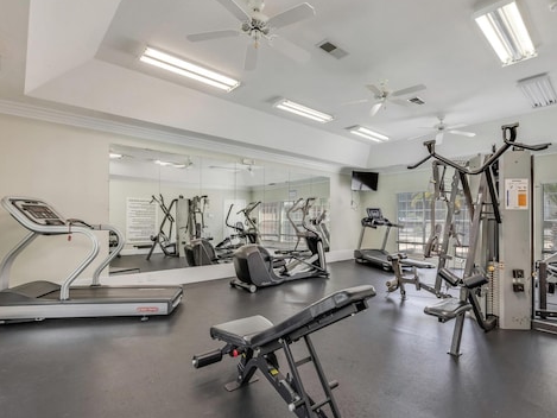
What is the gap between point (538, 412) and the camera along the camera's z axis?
1.78 meters

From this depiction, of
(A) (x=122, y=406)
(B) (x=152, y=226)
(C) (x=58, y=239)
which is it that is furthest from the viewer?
(B) (x=152, y=226)

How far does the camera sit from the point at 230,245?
736cm

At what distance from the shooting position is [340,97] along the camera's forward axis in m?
5.28

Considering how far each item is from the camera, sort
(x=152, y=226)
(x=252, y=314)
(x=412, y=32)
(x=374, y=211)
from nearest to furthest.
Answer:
(x=412, y=32)
(x=252, y=314)
(x=152, y=226)
(x=374, y=211)

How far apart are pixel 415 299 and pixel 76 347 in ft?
14.2

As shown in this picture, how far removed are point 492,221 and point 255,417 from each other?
131 inches

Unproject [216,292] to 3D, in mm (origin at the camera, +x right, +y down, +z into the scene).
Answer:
(-1030, 1443, 5286)

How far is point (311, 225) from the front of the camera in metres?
6.81

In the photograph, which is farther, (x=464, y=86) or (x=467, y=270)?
(x=464, y=86)

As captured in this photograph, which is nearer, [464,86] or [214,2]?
[214,2]

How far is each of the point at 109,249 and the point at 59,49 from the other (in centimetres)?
304

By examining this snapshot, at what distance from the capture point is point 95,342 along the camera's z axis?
3.17 meters

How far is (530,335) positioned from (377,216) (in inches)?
211

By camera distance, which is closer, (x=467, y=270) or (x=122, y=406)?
(x=122, y=406)

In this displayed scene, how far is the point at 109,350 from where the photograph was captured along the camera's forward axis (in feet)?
9.72

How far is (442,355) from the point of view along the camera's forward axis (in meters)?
2.63

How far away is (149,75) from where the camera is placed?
4705 mm

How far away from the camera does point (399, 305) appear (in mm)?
4265

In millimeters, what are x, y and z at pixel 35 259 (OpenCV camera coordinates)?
(-3465, 738, 4674)

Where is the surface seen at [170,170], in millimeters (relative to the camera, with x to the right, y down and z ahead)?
(-2092, -745, 6240)

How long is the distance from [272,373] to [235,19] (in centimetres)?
349

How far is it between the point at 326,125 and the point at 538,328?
17.1 feet
